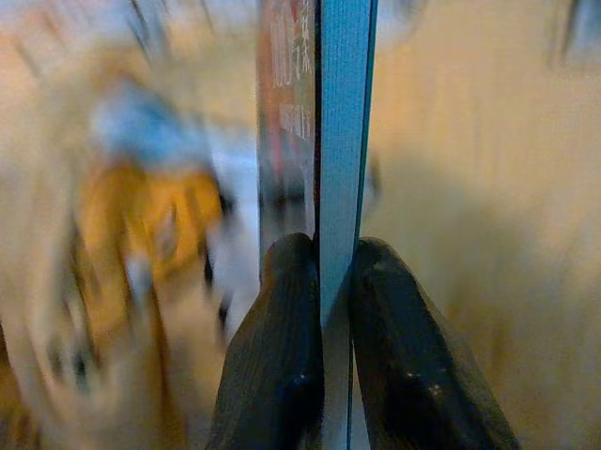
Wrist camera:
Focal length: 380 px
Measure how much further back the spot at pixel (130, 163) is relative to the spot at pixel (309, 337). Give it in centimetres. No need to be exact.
about 22 centimeters

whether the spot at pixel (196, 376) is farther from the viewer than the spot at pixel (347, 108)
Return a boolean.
true

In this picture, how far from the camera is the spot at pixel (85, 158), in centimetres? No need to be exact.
about 27 centimeters

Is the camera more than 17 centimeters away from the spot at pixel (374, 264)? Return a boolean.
false

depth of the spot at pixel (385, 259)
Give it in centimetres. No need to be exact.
about 8 centimeters

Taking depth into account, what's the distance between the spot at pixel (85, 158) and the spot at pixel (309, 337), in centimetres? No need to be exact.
about 27 centimeters

